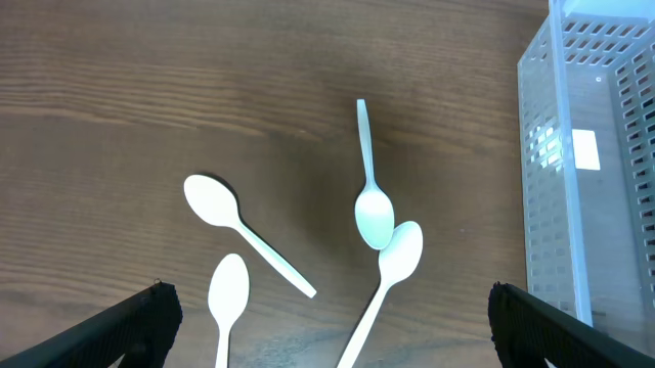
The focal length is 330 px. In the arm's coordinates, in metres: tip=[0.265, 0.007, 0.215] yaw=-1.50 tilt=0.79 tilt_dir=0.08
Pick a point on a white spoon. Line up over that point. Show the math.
White spoon: at (230, 281)
Going straight down, the gripper lands at: (330, 299)
Gap right in the image: about -0.094 m
Gap up in the image: about 0.015 m
Image right, in the arm's axes = (cos(yaw), sin(yaw)) = (cos(-1.50), sin(-1.50)) = (0.071, -0.997)
Image up, in the arm's axes = (-sin(yaw), cos(yaw)) = (0.997, 0.071)
Move = gap right * image right + gap up * image up = -0.094 * (0.071, -0.997) + 0.015 * (0.997, 0.071) = (0.008, 0.095) m
Goal = tip + move = (0.265, 0.007) + (0.008, 0.095) = (0.273, 0.102) m
Length of the move = sqrt(0.008^2 + 0.095^2) = 0.095 m
Lined up already (within 0.02 m)? 0.095 >= 0.02, so no
